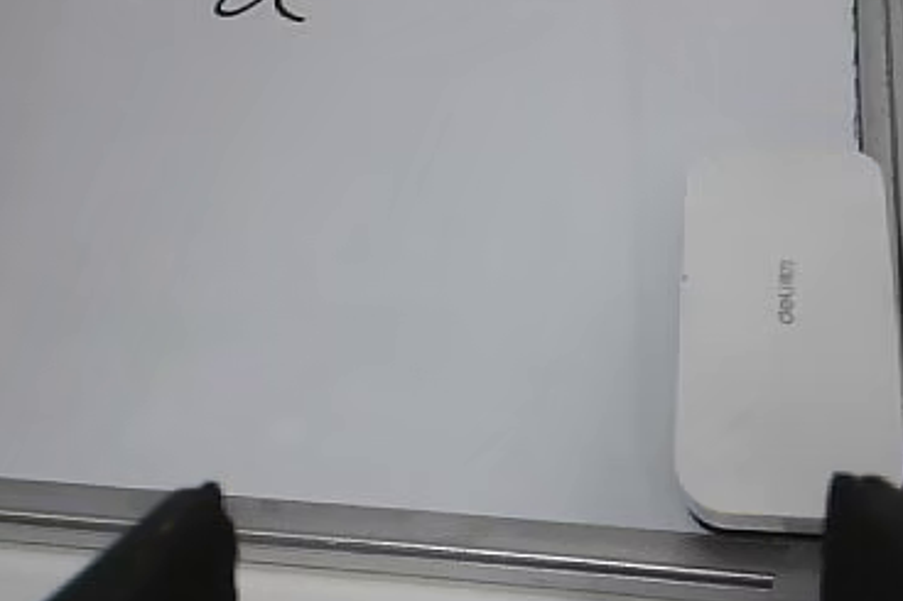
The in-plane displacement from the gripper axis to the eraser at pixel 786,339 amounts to 3.2 inches right and 3.1 inches down.
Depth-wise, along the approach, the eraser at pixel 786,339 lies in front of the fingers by 8.3 inches.
